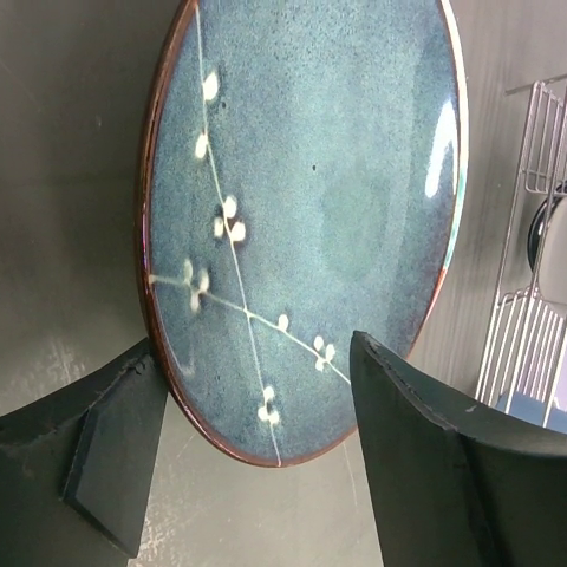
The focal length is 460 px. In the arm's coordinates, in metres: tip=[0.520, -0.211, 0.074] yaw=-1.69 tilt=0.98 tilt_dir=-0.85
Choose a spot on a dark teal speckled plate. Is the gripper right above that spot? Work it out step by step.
Dark teal speckled plate: at (305, 154)
Where the gripper would land: (217, 330)
Gap right in the picture ≈ 0.053 m
Gap up in the picture ≈ 0.063 m
Picture right, in the arm's axes = (cos(yaw), sin(yaw)) = (cos(-1.69), sin(-1.69)) = (-0.119, -0.993)
Picture up, in the arm's axes = (-sin(yaw), cos(yaw)) = (0.993, -0.119)
Move = gap right * picture right + gap up * picture up = 0.053 * (-0.119, -0.993) + 0.063 * (0.993, -0.119) = (0.056, -0.060) m
Target = tip + move = (0.520, -0.211) + (0.056, -0.060) = (0.576, -0.271) m
Length of the move = sqrt(0.056^2 + (-0.060)^2) = 0.082 m
Lined up (within 0.02 m)? 0.082 >= 0.02, so no
